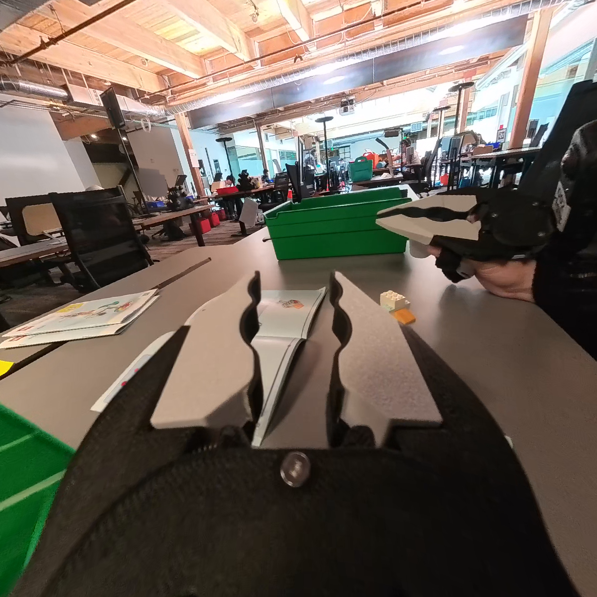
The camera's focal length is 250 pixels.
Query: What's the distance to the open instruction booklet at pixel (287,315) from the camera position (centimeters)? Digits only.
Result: 31.5
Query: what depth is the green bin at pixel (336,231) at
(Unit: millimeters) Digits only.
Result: 488
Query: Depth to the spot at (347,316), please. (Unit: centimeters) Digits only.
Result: 9.9
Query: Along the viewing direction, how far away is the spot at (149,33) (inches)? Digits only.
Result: 166.1
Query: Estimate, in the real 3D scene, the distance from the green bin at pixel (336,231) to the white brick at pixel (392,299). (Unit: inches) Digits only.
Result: 9.6
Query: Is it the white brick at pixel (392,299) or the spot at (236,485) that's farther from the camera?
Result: white brick at pixel (392,299)
